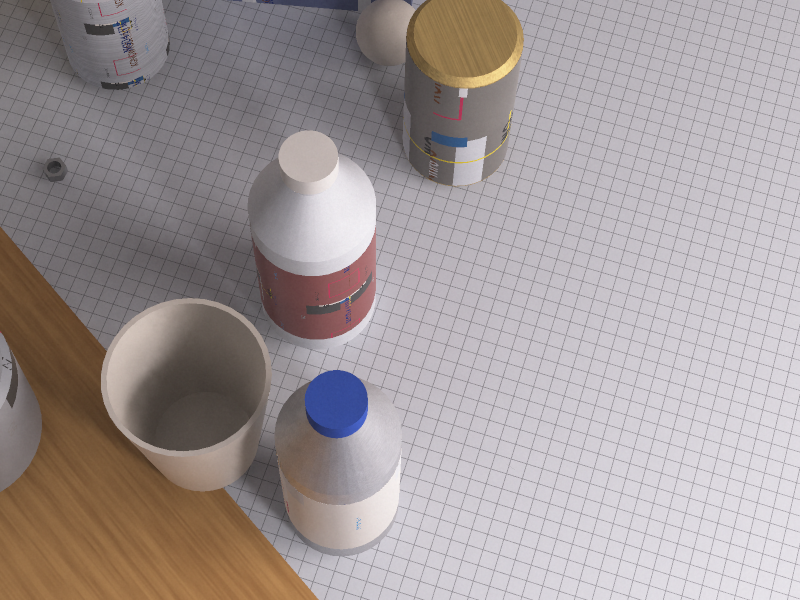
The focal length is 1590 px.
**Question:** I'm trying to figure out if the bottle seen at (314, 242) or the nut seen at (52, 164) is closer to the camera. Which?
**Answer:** The bottle

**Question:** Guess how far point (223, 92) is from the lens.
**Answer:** 1.013 m

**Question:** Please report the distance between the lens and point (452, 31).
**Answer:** 0.890 m

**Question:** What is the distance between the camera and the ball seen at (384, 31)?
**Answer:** 0.988 m

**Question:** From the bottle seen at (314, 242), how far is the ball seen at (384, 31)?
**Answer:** 0.214 m

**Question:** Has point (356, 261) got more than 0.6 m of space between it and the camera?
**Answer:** Yes

